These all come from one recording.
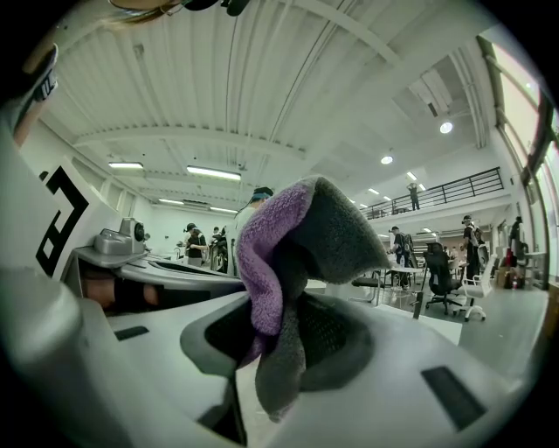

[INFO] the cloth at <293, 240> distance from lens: 10 centimetres
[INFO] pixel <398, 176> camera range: 435 centimetres
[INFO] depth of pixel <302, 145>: 200 centimetres
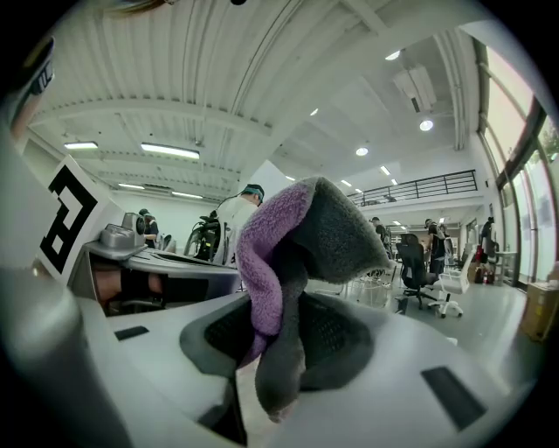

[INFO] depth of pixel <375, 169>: 489 centimetres
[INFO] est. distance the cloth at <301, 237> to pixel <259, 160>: 273 centimetres
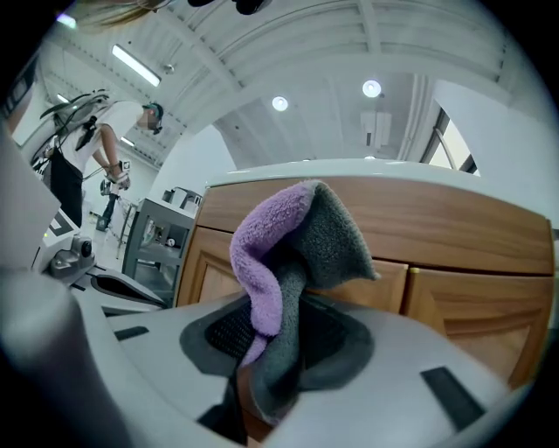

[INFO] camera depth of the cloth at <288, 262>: 10 centimetres
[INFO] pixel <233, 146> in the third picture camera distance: 509 centimetres
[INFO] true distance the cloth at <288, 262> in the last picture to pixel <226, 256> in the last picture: 9 centimetres
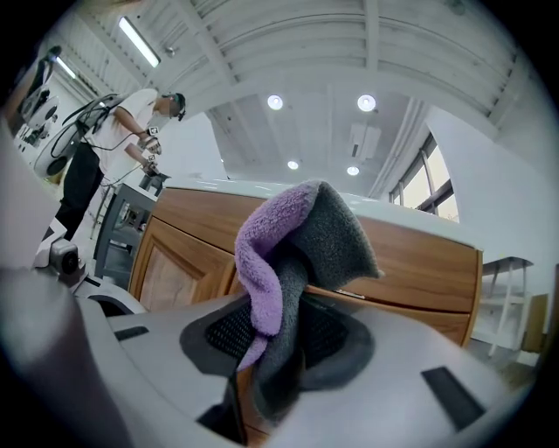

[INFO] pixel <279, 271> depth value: 9 centimetres
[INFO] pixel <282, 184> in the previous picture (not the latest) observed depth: 14 centimetres
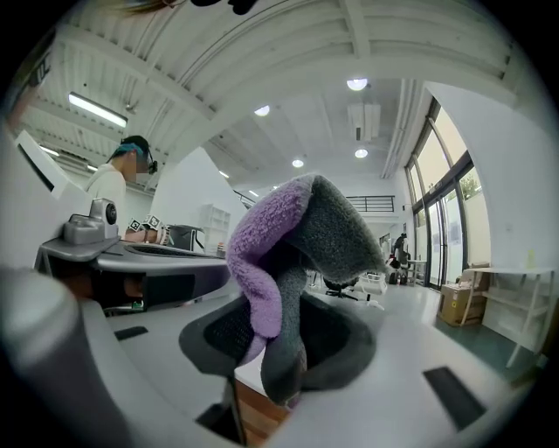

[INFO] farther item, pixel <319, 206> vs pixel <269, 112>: pixel <269, 112>
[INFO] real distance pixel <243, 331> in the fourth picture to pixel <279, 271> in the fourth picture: 5 centimetres
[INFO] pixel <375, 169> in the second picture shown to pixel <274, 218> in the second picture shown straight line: 698 centimetres
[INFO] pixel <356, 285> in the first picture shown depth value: 175 centimetres
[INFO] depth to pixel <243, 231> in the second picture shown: 8 centimetres
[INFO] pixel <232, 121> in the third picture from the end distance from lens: 430 centimetres
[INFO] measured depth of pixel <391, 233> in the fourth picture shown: 10 centimetres
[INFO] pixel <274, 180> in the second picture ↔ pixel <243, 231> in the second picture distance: 453 centimetres
